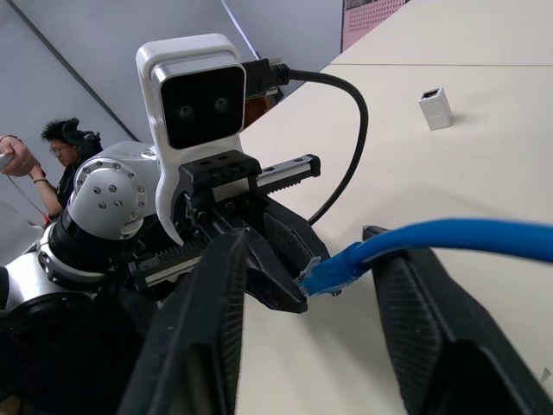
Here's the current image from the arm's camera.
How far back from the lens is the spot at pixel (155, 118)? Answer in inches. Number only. 5.9
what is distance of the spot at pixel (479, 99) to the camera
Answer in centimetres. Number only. 31.8
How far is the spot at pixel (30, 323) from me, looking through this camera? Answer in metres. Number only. 0.258
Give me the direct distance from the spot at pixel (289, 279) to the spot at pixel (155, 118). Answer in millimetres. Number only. 96
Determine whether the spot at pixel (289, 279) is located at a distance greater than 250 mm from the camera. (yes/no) no
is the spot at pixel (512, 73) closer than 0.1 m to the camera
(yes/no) no
